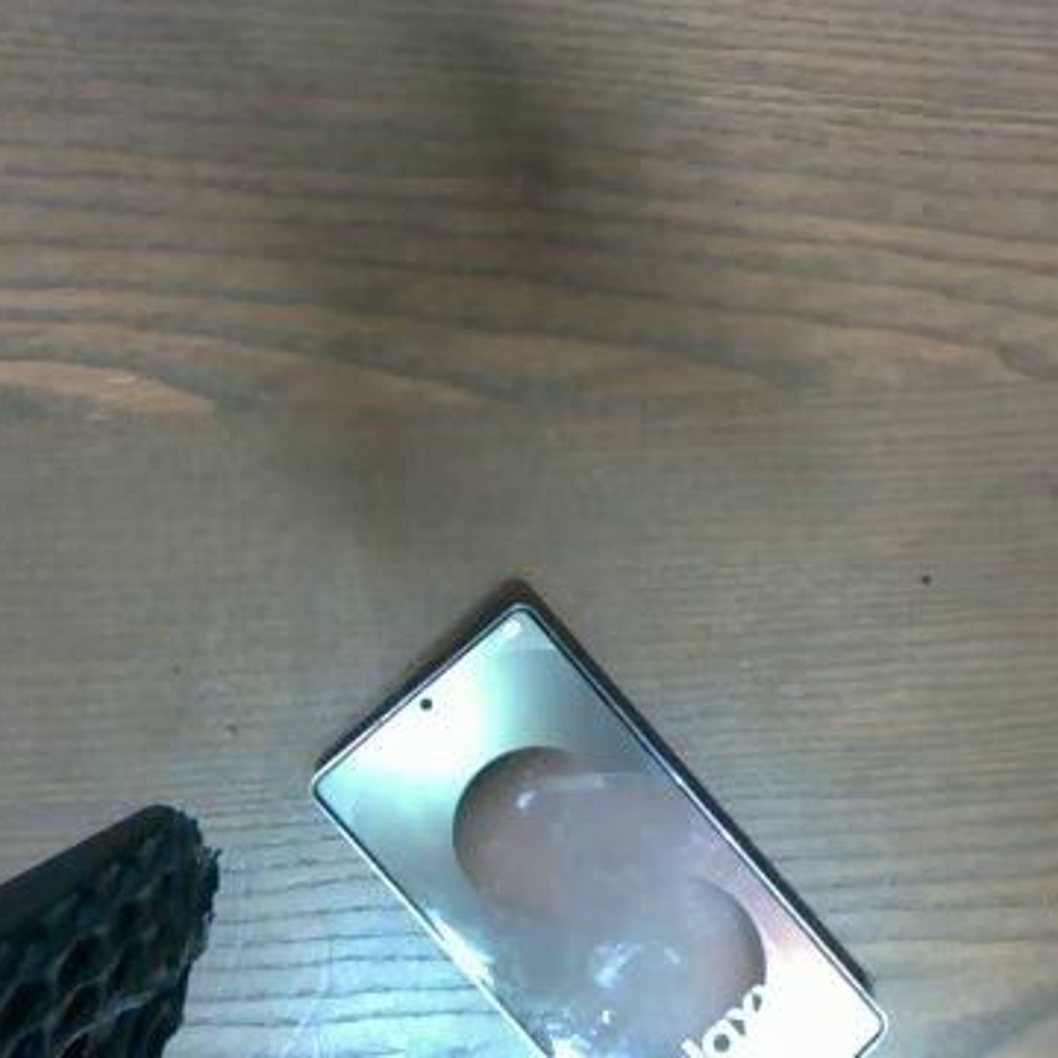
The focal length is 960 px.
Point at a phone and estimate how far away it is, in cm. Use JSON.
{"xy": [506, 792], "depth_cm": 25.9}
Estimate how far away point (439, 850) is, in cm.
25.6
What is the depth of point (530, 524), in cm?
27.6
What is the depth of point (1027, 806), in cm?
29.3
